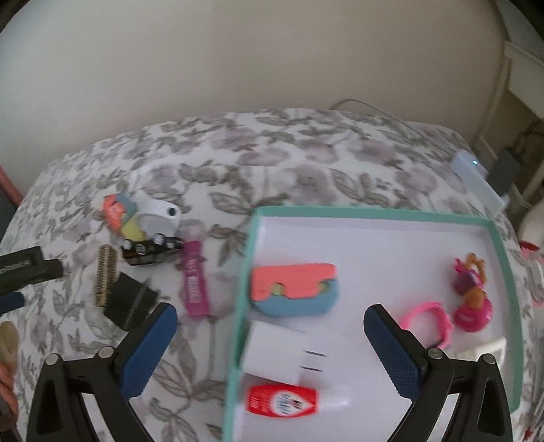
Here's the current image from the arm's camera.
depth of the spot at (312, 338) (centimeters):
16.3
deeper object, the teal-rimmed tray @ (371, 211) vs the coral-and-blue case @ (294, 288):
teal-rimmed tray
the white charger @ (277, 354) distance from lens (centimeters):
13.6
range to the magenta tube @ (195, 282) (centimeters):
19.5
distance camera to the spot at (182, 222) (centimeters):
25.1
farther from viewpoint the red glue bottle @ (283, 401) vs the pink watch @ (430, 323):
pink watch
